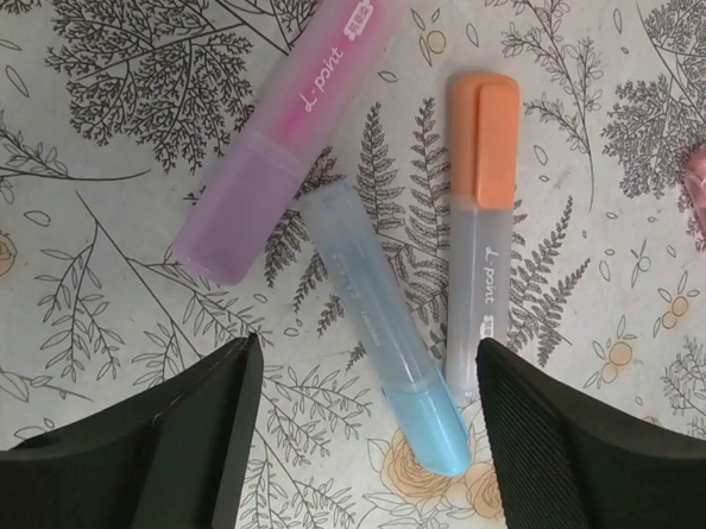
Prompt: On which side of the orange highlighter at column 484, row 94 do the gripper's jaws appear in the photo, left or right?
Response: left

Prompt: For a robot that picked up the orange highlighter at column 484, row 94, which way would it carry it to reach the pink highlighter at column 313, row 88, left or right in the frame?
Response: left

